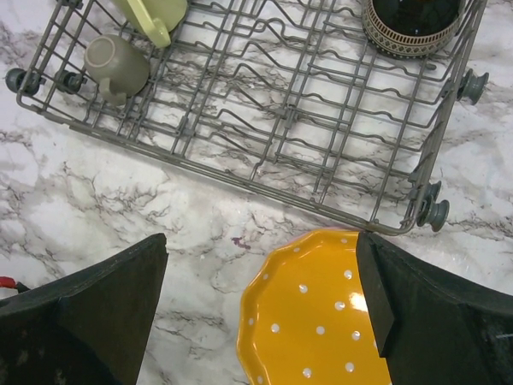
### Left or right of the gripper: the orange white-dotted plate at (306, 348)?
right

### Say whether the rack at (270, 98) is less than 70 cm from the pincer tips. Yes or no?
yes

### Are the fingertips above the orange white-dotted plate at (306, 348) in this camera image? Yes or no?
yes

